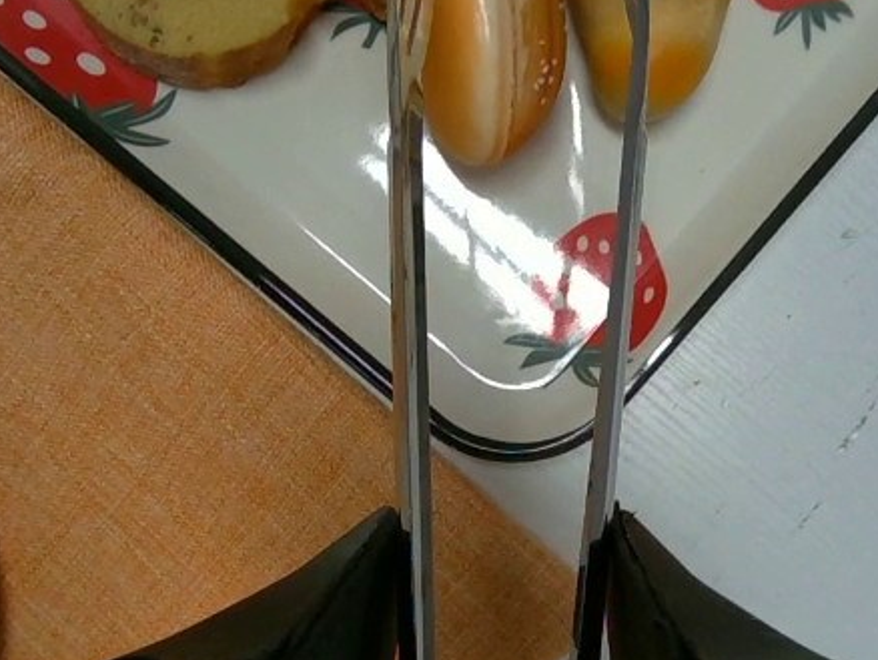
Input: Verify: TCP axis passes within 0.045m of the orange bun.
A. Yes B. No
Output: A. Yes
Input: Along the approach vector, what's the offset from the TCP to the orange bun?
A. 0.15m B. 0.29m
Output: A. 0.15m
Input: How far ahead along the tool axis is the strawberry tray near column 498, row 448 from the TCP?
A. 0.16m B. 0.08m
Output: B. 0.08m
